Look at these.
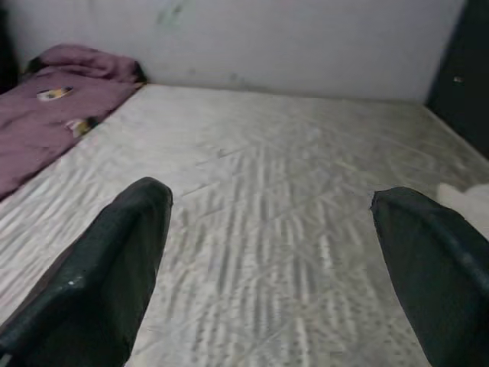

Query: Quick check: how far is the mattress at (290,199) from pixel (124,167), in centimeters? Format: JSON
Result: {"value_cm": 44.9}
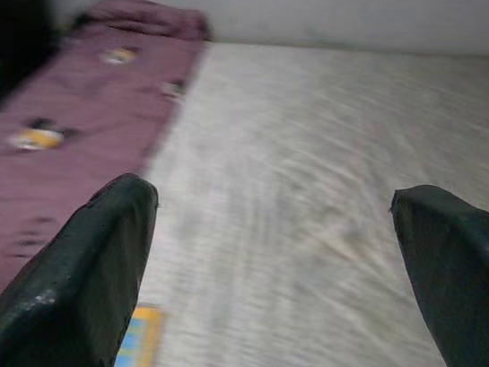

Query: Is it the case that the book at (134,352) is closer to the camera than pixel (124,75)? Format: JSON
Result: {"value": true}
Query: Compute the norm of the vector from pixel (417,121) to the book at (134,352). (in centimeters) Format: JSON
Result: {"value_cm": 87.1}
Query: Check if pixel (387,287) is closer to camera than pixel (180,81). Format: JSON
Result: {"value": true}
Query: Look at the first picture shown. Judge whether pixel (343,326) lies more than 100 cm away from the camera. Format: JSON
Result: {"value": false}
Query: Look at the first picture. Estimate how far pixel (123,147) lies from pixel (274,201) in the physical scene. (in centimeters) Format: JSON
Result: {"value_cm": 48.5}
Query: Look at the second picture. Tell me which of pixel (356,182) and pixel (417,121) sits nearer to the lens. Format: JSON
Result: {"value": "pixel (356,182)"}
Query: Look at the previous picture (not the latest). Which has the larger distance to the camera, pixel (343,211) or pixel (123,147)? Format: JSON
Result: {"value": "pixel (123,147)"}
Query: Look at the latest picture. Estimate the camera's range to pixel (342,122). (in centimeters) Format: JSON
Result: {"value_cm": 94.2}
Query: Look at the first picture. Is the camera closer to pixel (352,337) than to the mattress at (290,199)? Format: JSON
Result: {"value": true}
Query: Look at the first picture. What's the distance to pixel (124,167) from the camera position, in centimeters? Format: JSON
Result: {"value_cm": 84.0}
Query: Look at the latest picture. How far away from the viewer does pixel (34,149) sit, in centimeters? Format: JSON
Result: {"value_cm": 77.0}
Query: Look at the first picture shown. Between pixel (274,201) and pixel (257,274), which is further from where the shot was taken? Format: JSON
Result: {"value": "pixel (274,201)"}
